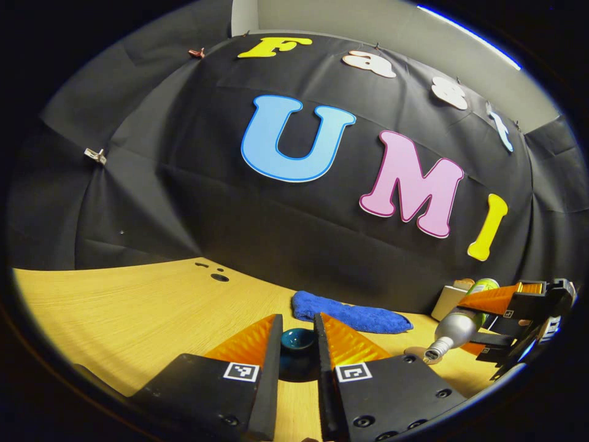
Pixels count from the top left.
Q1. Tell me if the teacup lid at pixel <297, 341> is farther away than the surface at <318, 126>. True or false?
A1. False.

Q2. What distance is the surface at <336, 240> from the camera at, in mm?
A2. About 587 mm.

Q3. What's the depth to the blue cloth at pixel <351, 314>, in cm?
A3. About 44.7 cm.

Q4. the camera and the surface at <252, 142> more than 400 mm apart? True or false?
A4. True.

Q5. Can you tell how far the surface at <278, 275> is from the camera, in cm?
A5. About 62.3 cm.

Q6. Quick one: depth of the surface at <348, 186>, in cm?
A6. About 57.0 cm.

